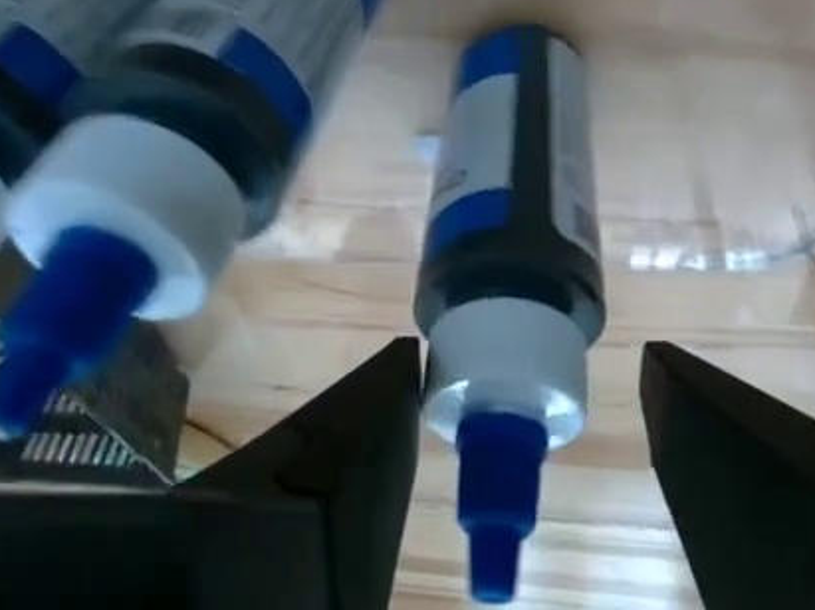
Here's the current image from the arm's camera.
How far should the jaws open to grab the blue-capped bottle?
32 mm

the depth at the blue-capped bottle?
104 mm

